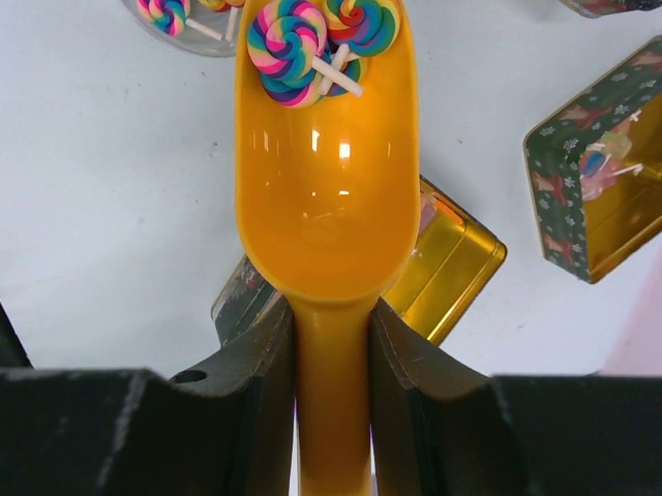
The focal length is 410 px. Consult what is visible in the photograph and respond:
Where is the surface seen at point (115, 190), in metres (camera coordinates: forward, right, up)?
(0.233, -0.128, 0.035)

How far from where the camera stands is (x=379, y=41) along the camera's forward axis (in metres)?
0.11

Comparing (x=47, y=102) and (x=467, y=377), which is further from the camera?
(x=47, y=102)

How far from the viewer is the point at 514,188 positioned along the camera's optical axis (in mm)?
373

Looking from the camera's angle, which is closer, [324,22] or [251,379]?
[251,379]

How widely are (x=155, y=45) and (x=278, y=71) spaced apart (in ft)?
0.46

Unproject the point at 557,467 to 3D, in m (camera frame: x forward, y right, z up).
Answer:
(0.030, 0.016, -0.016)

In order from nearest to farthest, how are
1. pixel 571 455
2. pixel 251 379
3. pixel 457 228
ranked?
pixel 571 455 < pixel 251 379 < pixel 457 228

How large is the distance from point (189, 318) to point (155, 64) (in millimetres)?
169

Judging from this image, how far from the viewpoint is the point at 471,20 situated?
0.28 m

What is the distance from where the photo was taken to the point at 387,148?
11.6 cm

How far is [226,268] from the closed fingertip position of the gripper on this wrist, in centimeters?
15.6

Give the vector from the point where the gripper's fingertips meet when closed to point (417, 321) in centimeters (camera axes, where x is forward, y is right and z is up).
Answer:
(21.8, 7.5, -4.8)

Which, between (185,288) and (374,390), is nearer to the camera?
(374,390)

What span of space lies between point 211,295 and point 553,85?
32.3cm

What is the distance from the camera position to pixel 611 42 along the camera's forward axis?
0.34 meters

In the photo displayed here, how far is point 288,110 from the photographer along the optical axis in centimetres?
11.8

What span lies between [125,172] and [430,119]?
0.21 metres

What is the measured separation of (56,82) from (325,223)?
0.18 m

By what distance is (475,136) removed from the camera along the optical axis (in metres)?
0.33

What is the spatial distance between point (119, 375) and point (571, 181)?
36.4cm

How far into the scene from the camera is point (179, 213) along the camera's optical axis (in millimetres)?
255

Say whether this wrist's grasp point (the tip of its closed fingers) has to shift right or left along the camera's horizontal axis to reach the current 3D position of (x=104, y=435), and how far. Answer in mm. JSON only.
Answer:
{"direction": "left", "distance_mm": 17}

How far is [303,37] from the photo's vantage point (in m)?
0.11

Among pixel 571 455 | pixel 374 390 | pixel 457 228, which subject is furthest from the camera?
pixel 457 228

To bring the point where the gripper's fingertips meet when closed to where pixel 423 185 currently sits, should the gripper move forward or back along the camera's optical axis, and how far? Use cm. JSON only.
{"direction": "forward", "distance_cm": 12.0}

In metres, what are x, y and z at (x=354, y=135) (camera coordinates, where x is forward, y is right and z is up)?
(0.118, 0.005, 0.034)
